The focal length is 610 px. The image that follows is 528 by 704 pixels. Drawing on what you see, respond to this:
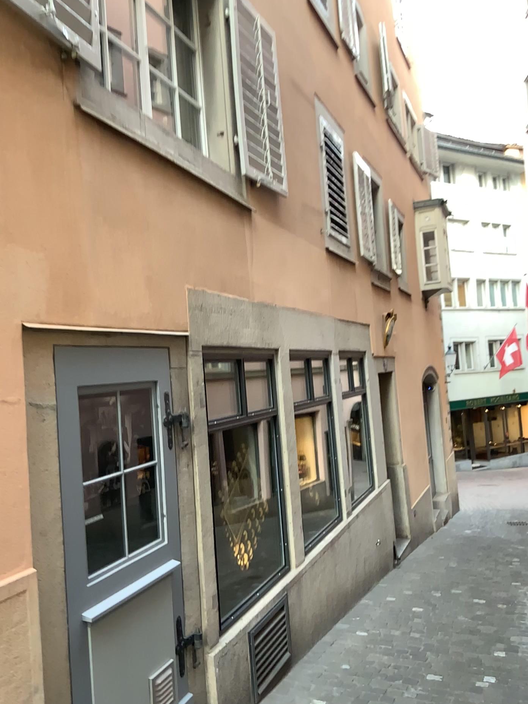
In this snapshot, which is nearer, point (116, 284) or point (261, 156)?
point (116, 284)

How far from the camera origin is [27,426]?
7.38 ft

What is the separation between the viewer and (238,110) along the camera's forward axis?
4.29 metres

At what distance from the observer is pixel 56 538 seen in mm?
2339

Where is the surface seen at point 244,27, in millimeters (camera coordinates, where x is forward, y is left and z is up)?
(4464, 147, 2381)

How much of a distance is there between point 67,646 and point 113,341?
125cm

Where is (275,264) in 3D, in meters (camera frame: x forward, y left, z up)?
(4.72, -0.09, 0.68)

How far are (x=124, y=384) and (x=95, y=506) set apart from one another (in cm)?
57

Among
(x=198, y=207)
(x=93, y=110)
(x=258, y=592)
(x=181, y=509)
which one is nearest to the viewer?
(x=93, y=110)

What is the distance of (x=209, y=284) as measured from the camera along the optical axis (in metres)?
3.70

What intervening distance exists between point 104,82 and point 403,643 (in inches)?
168

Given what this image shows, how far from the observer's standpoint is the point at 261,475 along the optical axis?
442 centimetres

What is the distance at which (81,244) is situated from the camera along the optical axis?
259cm

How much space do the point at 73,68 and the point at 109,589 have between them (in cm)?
226

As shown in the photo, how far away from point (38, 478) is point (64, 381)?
0.39m

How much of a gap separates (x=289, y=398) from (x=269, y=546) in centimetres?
113

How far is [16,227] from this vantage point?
225cm

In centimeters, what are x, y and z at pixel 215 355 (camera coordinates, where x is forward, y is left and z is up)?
(382, 30, -2)

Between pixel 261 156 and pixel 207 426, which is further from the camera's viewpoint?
pixel 261 156

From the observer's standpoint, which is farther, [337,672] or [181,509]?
[337,672]

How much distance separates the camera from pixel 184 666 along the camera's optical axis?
10.3ft

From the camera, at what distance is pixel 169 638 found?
119 inches

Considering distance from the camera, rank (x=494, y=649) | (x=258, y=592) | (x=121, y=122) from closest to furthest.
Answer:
1. (x=121, y=122)
2. (x=258, y=592)
3. (x=494, y=649)
